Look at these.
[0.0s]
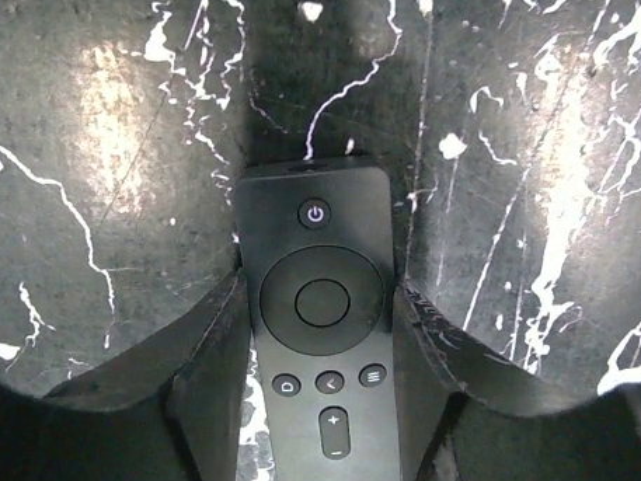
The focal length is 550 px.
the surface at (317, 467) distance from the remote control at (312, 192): 8.2 cm
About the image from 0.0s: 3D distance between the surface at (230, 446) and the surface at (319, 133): 7.6 cm
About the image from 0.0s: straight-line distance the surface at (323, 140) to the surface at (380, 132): 1.5 cm
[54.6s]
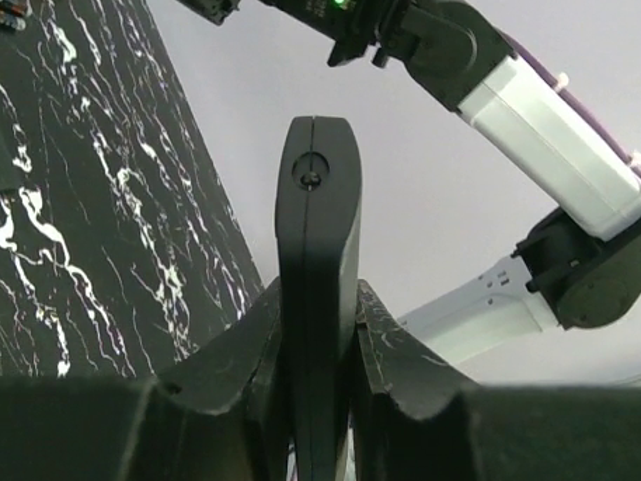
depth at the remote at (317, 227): 8.3 cm
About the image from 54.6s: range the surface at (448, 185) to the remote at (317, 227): 76.1 cm
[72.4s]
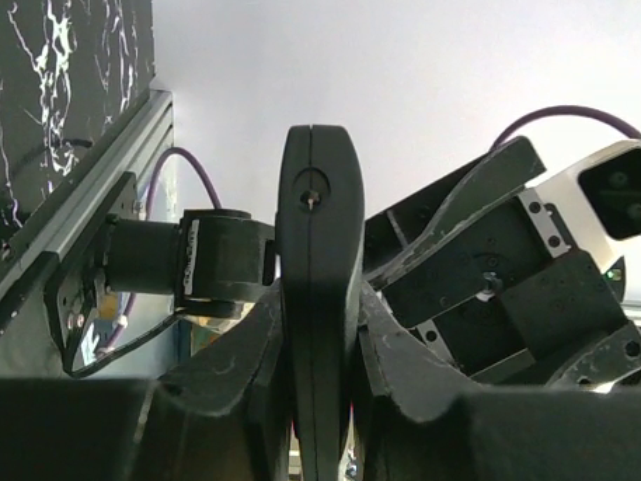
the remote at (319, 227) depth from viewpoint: 8.5 cm
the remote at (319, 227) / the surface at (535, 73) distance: 71.3 cm
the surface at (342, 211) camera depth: 8.6 cm
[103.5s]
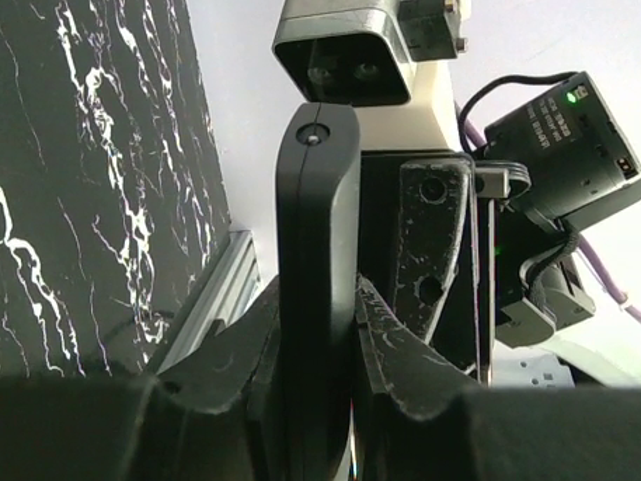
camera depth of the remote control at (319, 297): 9.1 cm
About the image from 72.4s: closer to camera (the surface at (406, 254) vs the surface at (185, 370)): the surface at (185, 370)
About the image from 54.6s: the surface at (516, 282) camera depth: 48.5 cm
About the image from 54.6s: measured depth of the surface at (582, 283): 44.2 cm
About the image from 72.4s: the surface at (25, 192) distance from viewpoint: 33.6 cm
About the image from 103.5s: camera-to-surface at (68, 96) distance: 34.3 cm
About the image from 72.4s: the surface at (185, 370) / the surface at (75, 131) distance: 37.4 cm
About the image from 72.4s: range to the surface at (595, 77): 70.4 cm
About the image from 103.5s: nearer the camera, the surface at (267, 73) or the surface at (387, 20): the surface at (387, 20)
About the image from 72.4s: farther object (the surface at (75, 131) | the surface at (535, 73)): the surface at (535, 73)
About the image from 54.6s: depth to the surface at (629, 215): 41.9 cm
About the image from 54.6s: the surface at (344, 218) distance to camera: 8.4 cm
